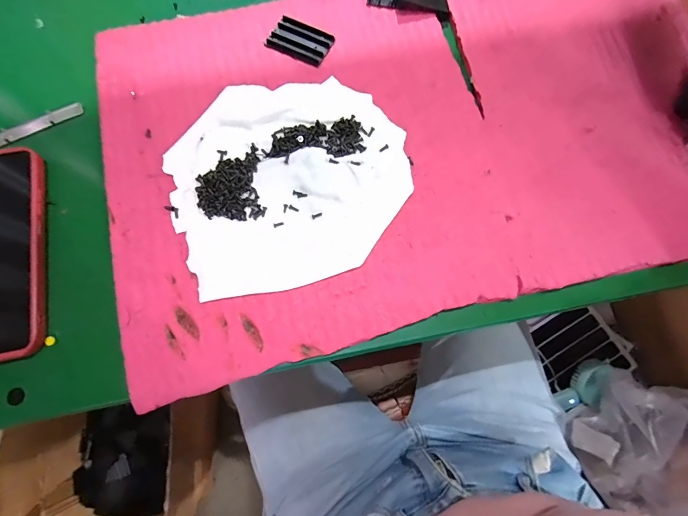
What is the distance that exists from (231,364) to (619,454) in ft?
2.520

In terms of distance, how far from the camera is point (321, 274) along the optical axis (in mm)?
270

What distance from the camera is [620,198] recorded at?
0.981 ft

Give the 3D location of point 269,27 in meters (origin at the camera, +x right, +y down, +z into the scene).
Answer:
(-0.068, -0.212, 0.331)

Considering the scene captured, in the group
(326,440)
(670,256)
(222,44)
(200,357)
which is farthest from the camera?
(326,440)

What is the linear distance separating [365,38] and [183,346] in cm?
30.8

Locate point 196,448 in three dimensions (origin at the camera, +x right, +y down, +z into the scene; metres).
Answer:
(-0.332, 0.431, 0.805)

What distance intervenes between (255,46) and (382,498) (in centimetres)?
44.8

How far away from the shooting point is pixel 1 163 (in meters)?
0.295

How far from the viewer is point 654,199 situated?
299 mm

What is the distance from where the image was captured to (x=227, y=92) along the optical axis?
30.4 cm

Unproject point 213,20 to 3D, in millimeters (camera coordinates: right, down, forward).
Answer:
(-121, -221, 337)

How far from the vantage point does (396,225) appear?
0.929 ft

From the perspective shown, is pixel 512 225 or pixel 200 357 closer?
pixel 200 357

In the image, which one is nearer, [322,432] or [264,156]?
[264,156]

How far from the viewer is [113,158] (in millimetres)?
287

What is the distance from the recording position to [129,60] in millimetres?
318

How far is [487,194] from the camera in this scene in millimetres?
293

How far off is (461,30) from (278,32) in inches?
6.72

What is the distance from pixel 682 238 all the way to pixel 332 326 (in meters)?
0.290

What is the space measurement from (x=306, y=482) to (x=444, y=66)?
18.95 inches

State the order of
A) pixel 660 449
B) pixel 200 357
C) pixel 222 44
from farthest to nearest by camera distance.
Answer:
1. pixel 660 449
2. pixel 222 44
3. pixel 200 357

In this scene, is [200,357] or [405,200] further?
[405,200]
